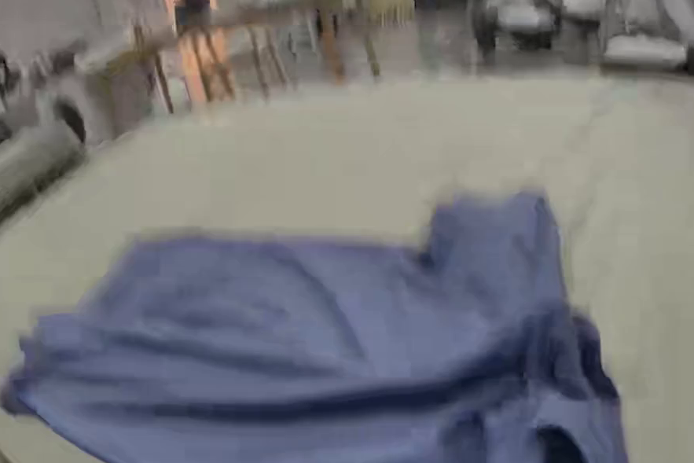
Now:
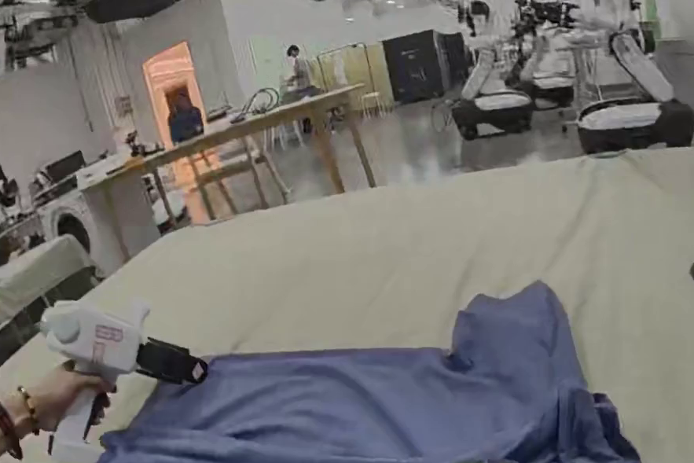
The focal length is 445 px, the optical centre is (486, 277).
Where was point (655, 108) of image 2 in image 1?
[682, 49]
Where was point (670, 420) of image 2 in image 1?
[659, 362]
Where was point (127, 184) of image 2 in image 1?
[127, 70]
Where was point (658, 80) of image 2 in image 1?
[690, 19]
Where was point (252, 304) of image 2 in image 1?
[227, 187]
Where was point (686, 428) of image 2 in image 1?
[677, 373]
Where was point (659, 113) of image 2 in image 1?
[685, 55]
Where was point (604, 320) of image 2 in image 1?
[600, 238]
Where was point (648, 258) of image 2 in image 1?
[658, 182]
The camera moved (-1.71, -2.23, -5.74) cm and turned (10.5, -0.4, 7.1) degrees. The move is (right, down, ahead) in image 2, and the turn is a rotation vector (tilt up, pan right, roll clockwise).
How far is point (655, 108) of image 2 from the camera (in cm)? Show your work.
Match in image 1: (682, 49)
Lens distortion: too large to triangulate
Depth by eye: about 236.9 cm
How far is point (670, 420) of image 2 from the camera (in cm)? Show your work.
Match in image 1: (659, 362)
Lens distortion: too large to triangulate
Depth by eye: about 36.9 cm
